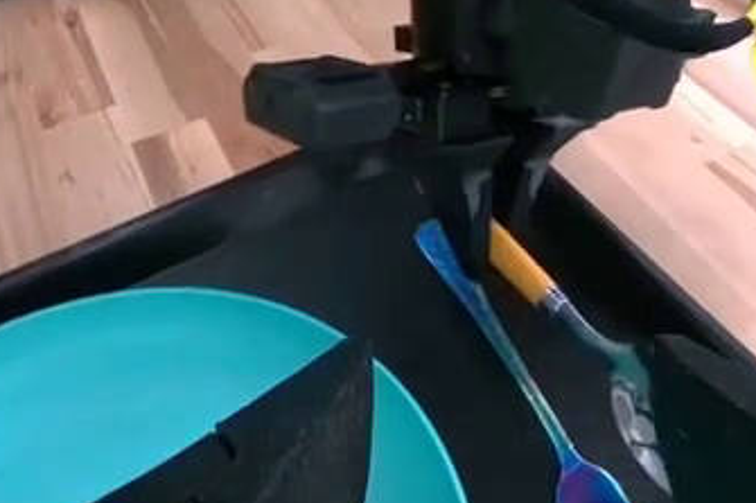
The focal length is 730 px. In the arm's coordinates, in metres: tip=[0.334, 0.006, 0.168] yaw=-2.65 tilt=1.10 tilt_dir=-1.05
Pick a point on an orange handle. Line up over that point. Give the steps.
Orange handle: at (511, 258)
Going straight down, the gripper lands: below the image
Gap right in the image ~ 0.006 m
Gap up in the image ~ 0.155 m
Image right, in the arm's axes = (cos(yaw), sin(yaw)) = (cos(-2.65), sin(-2.65)) = (-0.882, -0.472)
Image up, in the arm's axes = (-sin(yaw), cos(yaw)) = (0.472, -0.882)
Move = gap right * image right + gap up * image up = 0.006 * (-0.882, -0.472) + 0.155 * (0.472, -0.882) = (0.068, -0.140) m
Target = tip + move = (0.334, 0.006) + (0.068, -0.140) = (0.402, -0.134) m
Length of the move = sqrt(0.068**2 + (-0.140)**2) = 0.156 m
Lined up already (within 0.02 m)? 0.156 >= 0.02, so no
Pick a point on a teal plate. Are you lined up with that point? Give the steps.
Teal plate: at (39, 416)
Going straight down, the gripper lands: below the image
Gap right in the image ~ -0.191 m
Gap up in the image ~ 0.089 m
Image right, in the arm's axes = (cos(yaw), sin(yaw)) = (cos(-2.65), sin(-2.65)) = (-0.882, -0.472)
Image up, in the arm's axes = (-sin(yaw), cos(yaw)) = (0.472, -0.882)
Move = gap right * image right + gap up * image up = -0.191 * (-0.882, -0.472) + 0.089 * (0.472, -0.882) = (0.210, 0.012) m
Target = tip + move = (0.334, 0.006) + (0.210, 0.012) = (0.544, 0.018) m
Length of the move = sqrt(0.210**2 + 0.012**2) = 0.210 m
Lined up (within 0.02 m)? 0.210 >= 0.02, so no
